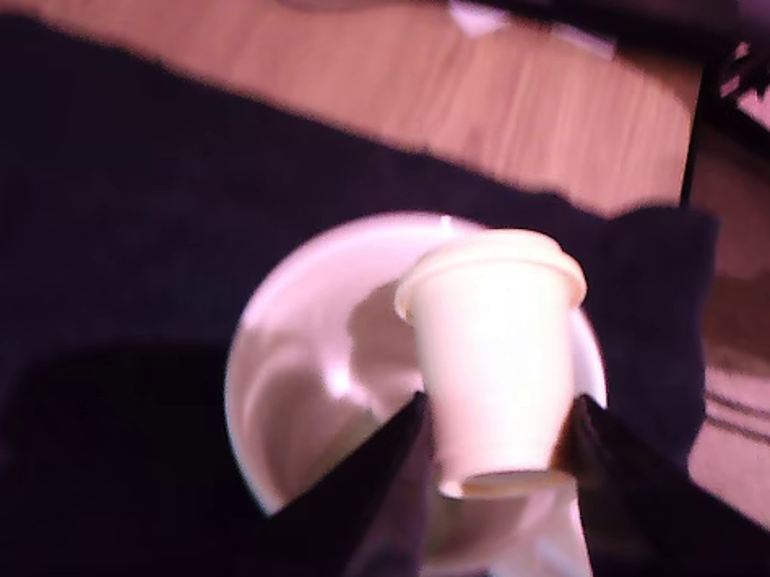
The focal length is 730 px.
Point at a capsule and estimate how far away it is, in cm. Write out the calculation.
Location: (496, 360)
Opposite edges: (475, 234), (537, 490)
Size in pixels = sqrt((537 - 475)^2 + (490 - 234)^2) = 263 px
Real size: about 4.3 cm
Depth = focal length * real size / size in pixels = 730 * 4.3 / 263 = 11.9 cm
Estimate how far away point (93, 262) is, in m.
0.222
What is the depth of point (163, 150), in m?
0.247
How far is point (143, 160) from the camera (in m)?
0.243
